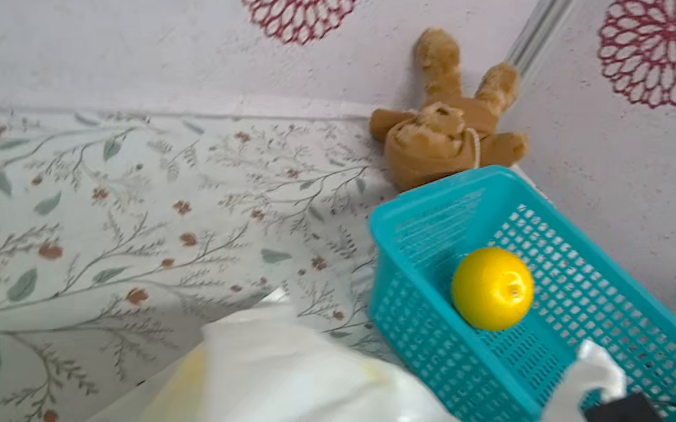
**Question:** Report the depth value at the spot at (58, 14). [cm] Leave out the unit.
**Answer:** 45.7

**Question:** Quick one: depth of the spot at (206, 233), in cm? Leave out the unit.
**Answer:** 42.6

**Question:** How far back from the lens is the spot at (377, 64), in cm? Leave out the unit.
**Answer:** 68.4

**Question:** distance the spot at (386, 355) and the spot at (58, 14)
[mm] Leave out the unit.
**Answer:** 421

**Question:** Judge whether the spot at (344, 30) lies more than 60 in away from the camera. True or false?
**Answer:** false

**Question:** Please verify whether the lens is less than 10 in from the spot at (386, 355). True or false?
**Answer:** false

